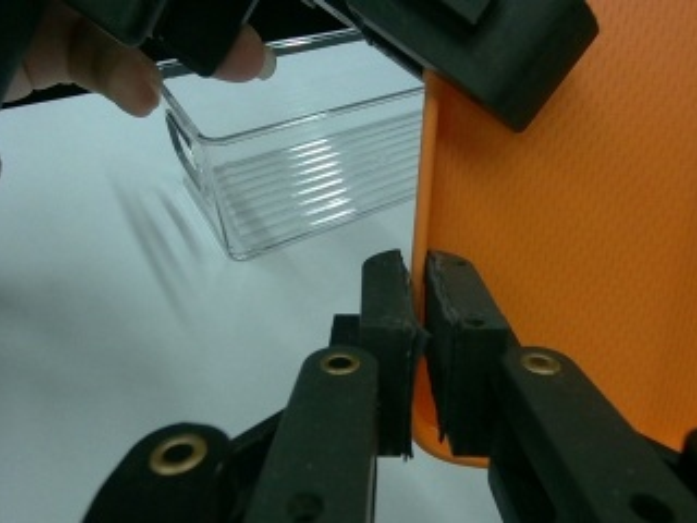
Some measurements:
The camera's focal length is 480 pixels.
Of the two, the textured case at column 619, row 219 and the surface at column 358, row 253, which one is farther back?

The surface at column 358, row 253 is further away.

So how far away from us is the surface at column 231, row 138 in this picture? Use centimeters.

22 centimeters.

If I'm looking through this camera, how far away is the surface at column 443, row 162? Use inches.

That's 4 inches.

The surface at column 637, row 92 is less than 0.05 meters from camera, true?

No

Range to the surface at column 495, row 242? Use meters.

0.11 meters.

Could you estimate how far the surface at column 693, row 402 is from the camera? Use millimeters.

116 millimeters.

